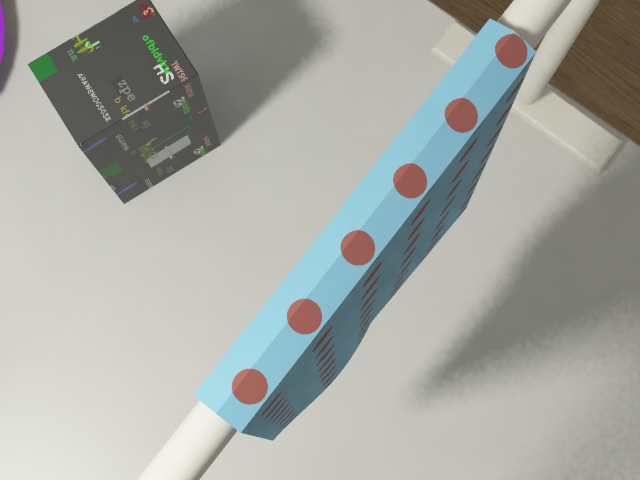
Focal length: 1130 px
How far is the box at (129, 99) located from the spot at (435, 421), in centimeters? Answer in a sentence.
A straight line from the box at (129, 99) to the spot at (435, 421) would be 32.8 cm long.

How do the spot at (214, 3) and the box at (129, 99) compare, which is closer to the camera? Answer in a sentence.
Out of the spot at (214, 3) and the box at (129, 99), closest to the camera is the box at (129, 99).

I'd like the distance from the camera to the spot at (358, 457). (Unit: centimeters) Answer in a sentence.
As far as I can tell, the spot at (358, 457) is 82.9 cm from the camera.

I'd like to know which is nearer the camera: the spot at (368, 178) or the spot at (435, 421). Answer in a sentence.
Between the spot at (435, 421) and the spot at (368, 178), the nearer to the camera turns out to be the spot at (368, 178).

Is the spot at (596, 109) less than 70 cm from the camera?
nope

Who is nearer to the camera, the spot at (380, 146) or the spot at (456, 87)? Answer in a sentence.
Of the spot at (456, 87) and the spot at (380, 146), the one nearer the lens is the spot at (456, 87).

